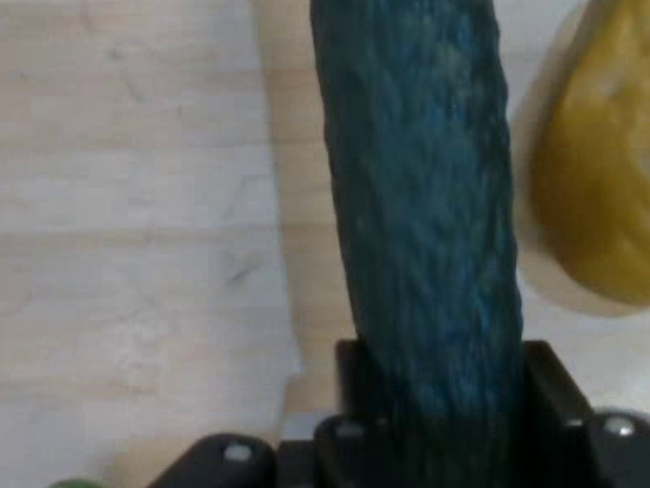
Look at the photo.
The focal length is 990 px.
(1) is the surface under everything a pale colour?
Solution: yes, it's pale
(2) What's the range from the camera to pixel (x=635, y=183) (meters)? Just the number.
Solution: 0.239
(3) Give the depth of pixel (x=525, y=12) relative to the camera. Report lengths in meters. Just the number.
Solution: 0.302
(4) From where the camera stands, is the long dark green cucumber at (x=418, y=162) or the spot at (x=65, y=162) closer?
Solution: long dark green cucumber
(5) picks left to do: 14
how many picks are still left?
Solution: 14 picks
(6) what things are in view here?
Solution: there's a dark green cucumber, a rounded yellow thing, a bit of something green, and a black gripper on a light wooden surface.
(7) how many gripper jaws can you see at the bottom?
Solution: there are two gripper jaws.
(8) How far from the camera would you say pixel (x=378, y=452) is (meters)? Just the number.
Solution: 0.130
